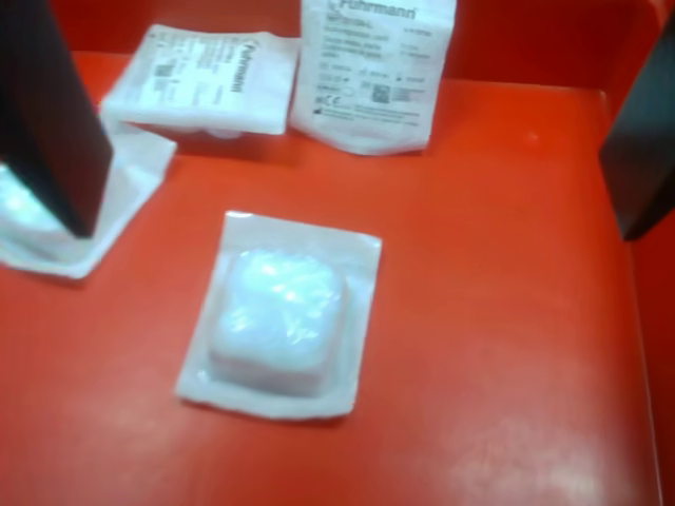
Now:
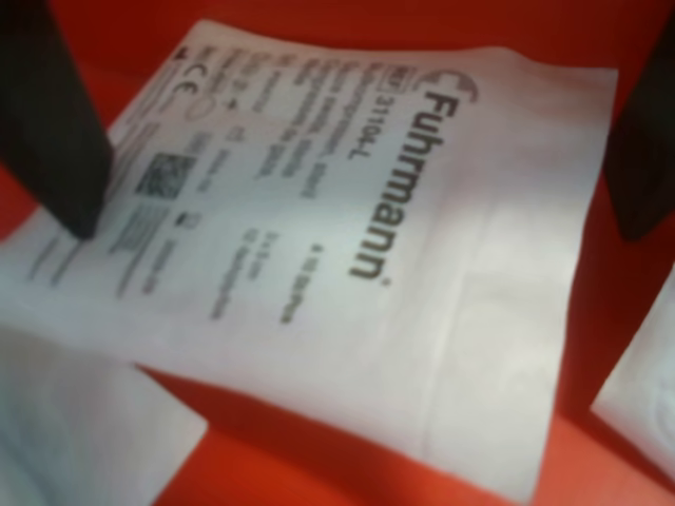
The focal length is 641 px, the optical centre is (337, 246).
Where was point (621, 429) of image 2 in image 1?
[299, 129]
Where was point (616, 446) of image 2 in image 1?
[300, 136]
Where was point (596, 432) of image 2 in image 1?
[294, 134]
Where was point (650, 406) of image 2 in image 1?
[302, 118]
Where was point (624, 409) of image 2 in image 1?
[297, 121]
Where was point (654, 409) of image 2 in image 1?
[303, 118]
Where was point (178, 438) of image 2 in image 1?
[167, 152]
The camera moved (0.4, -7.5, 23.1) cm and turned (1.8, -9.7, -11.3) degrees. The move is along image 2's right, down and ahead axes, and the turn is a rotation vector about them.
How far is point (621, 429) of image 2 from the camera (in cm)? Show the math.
Match in image 1: (299, 129)
Lens distortion: small
Without the rotation = (299, 129) rotated by (-1.8, 9.7, 11.3) degrees = (429, 154)
Disparity in y = 154 - 429 = -275 px
Pixels from centre = 154 - 246 = -92 px
Depth = (focal length × move down - pixels from centre × move ahead) / disparity = (641 × (-7.5) - (-92) × 23.1) / (-275) = (-4807.5 - (-2125.2)) / (-275) = -2682.3 / (-275) = 9.8 cm
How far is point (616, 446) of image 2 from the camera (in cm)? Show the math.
Match in image 1: (300, 136)
Lens distortion: small
Without the rotation = (300, 136) rotated by (-1.8, 9.7, 11.3) degrees = (429, 161)
Disparity in y = 161 - 446 = -285 px
Pixels from centre = 161 - 246 = -85 px
Depth = (focal length × move down - pixels from centre × move ahead) / disparity = (641 × (-7.5) - (-85) × 23.1) / (-285) = (-4807.5 - (-1963.5)) / (-285) = -2844 / (-285) = 10.0 cm
